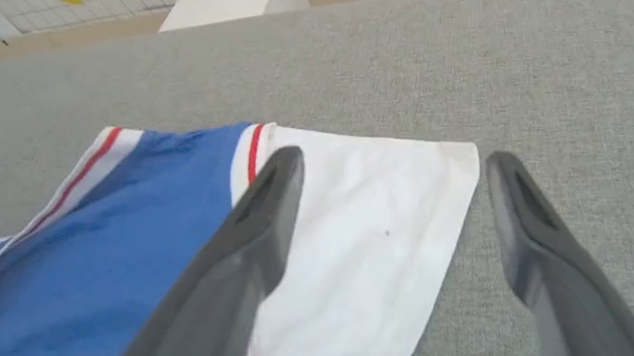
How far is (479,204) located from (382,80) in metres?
0.11

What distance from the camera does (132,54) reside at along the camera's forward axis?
42.2 cm

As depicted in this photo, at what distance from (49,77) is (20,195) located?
0.499 feet

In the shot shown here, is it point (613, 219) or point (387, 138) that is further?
point (387, 138)

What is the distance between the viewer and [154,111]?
1.141 ft

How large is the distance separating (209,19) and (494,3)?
64.5cm

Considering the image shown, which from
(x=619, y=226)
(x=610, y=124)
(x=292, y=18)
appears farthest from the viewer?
(x=292, y=18)

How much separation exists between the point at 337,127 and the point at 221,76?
12.0 centimetres

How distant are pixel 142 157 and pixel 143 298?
0.09 metres

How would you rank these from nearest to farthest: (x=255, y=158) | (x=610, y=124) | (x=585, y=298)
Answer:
(x=585, y=298)
(x=610, y=124)
(x=255, y=158)

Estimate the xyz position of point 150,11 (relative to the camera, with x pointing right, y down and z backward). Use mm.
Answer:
(-381, -383, -1087)

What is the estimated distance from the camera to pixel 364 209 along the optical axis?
227 millimetres

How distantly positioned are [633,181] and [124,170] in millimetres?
278

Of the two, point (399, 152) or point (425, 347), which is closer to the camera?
point (425, 347)

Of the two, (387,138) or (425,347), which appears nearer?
(425,347)

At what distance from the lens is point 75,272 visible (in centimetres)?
27.7

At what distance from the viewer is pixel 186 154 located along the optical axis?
298 mm

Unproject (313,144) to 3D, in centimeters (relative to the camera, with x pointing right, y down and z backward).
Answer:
(-0.1, -1.9, -26.6)

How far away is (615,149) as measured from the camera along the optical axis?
0.20m

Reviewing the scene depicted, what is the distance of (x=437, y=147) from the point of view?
23.3 centimetres

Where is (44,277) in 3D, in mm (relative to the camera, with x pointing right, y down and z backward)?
(-148, 53, -282)

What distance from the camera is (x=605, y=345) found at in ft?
0.21

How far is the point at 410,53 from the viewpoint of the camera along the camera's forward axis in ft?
0.96
